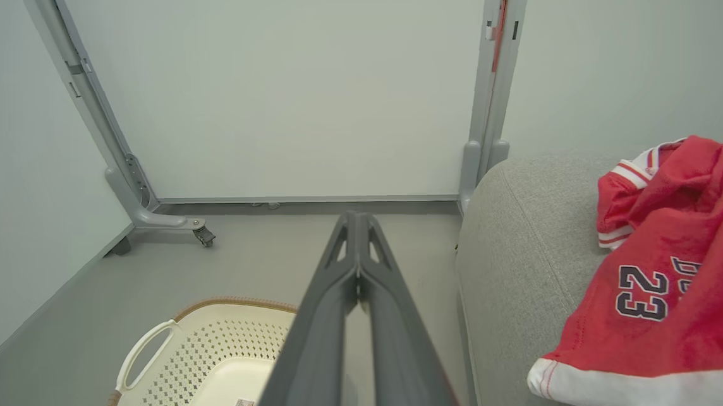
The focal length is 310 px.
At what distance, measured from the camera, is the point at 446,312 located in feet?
2.099

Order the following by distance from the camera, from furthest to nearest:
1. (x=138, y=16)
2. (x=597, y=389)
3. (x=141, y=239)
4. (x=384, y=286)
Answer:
1. (x=141, y=239)
2. (x=138, y=16)
3. (x=597, y=389)
4. (x=384, y=286)

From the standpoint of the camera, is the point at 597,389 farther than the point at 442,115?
No

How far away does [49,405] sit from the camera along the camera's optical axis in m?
0.520

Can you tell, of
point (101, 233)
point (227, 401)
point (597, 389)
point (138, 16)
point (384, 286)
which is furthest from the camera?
point (101, 233)

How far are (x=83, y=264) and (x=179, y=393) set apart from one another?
17.71 inches

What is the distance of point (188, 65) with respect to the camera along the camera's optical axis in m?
0.716

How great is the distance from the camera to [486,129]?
0.760m

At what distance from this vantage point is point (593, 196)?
1.149ft

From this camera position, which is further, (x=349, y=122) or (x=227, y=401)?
(x=349, y=122)

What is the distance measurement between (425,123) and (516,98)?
0.680 ft

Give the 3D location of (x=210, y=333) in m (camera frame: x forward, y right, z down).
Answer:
(0.526, -0.263, 0.228)

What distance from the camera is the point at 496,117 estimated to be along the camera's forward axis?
2.431 ft

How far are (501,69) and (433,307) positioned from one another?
53.5 centimetres

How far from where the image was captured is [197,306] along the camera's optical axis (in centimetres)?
49.9

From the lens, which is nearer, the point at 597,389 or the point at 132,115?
the point at 597,389

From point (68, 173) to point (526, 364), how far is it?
3.008 ft

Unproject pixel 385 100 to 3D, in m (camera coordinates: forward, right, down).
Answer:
(0.736, 0.057, -0.245)

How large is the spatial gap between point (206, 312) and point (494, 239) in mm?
463

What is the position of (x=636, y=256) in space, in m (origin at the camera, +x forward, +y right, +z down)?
(0.227, 0.198, 0.039)

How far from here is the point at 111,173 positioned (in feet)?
2.439

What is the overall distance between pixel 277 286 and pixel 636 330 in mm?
653

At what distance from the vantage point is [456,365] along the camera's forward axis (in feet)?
1.806
